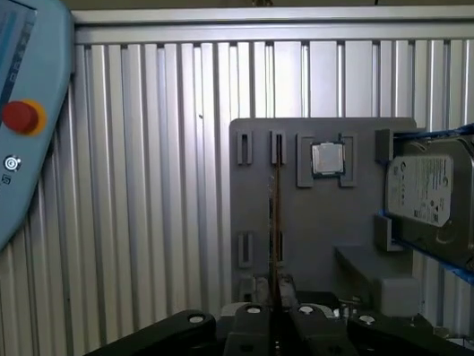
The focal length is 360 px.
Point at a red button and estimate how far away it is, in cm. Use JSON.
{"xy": [19, 116], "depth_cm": 33.4}
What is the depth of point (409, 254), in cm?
40.2
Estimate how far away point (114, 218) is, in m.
0.399
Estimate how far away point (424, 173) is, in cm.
30.8
